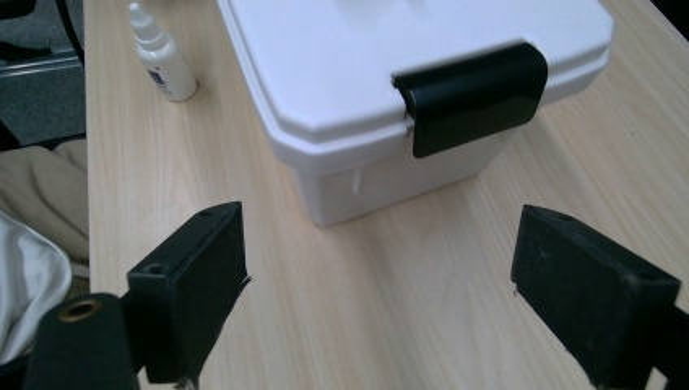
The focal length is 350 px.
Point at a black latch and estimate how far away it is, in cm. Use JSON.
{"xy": [472, 98], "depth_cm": 15.1}
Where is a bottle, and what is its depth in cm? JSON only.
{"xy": [161, 57], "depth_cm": 26.8}
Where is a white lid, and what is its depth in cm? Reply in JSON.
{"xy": [324, 49], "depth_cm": 15.4}
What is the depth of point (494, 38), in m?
0.163
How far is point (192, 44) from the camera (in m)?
0.343
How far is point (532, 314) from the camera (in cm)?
25.7
